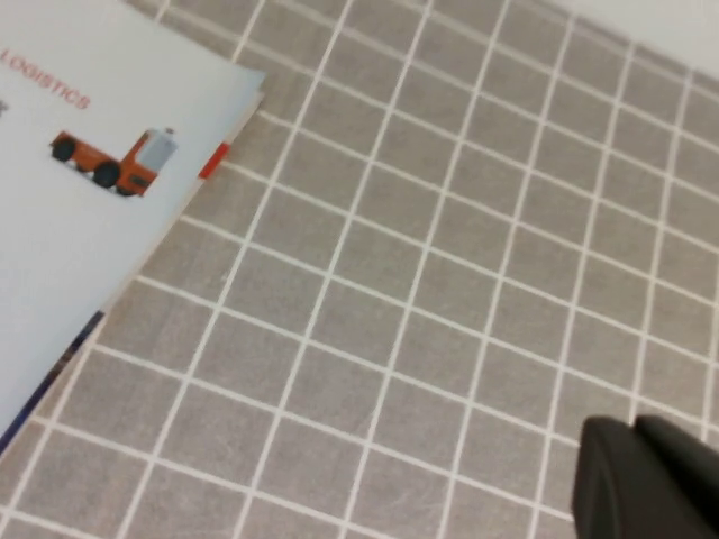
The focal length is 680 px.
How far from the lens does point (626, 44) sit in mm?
479

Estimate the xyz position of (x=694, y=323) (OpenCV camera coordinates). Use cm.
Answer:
(20.6, 2.4, 42.0)

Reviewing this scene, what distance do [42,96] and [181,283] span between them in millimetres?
122

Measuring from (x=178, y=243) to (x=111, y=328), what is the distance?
54 millimetres

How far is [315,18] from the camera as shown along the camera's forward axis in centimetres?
41.6

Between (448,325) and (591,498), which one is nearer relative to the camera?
(591,498)

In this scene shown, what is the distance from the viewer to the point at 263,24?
405 mm

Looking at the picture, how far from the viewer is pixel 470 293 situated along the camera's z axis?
38.5cm

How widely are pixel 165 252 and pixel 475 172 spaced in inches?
7.43

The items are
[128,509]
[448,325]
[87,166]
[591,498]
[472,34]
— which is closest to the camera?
[591,498]

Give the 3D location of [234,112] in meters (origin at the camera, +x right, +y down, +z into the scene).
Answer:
(-0.069, -0.096, 0.381)

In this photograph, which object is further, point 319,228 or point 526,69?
point 526,69

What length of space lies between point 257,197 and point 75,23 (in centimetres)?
13.6

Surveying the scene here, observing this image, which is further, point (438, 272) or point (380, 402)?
point (438, 272)

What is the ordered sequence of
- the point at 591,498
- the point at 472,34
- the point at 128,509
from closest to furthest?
the point at 591,498 < the point at 128,509 < the point at 472,34

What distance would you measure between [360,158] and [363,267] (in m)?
0.067

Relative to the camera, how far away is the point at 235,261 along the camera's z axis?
1.163 ft

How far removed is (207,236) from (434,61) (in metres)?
0.187

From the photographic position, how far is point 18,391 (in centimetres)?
30.6

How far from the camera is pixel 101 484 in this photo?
0.304m

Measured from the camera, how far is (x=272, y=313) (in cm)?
35.1

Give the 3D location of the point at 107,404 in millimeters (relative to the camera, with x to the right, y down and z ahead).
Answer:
(-115, 55, 315)

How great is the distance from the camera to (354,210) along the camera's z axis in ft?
1.256
